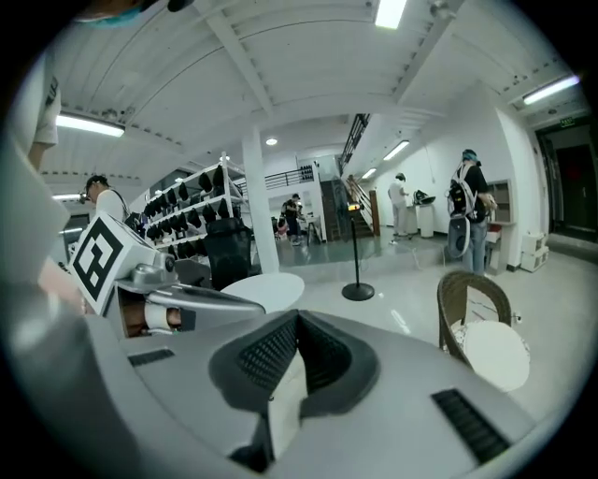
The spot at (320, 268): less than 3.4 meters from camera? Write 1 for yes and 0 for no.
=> 1
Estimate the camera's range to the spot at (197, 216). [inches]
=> 61.9 inches.
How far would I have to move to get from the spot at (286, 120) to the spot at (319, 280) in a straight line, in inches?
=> 100.1 inches.
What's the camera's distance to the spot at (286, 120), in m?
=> 1.776 meters.
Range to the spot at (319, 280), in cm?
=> 213.8 centimeters.
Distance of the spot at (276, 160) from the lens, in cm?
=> 663.8 centimeters.
